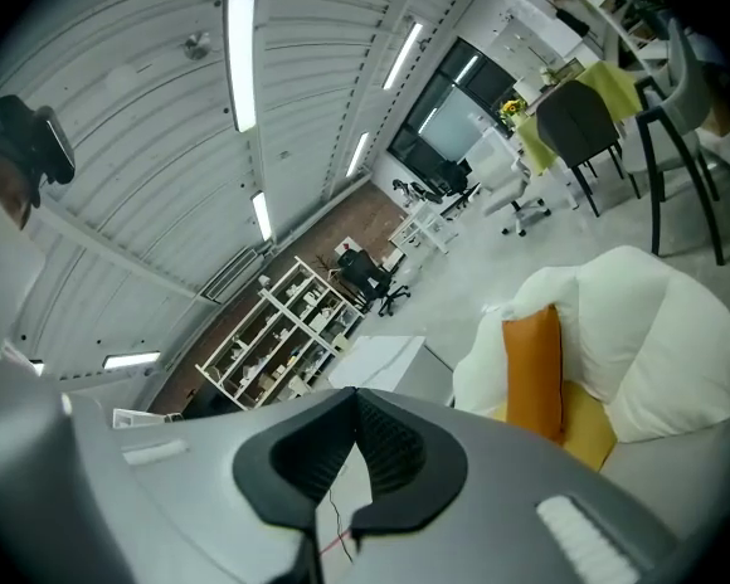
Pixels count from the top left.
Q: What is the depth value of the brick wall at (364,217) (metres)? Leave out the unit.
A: 4.798
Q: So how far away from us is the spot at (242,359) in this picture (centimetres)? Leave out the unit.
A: 325.5
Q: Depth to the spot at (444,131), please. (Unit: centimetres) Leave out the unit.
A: 364.2
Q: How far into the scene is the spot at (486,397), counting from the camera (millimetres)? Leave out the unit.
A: 545
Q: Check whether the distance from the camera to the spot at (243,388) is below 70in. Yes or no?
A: no
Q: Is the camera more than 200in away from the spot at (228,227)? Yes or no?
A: no
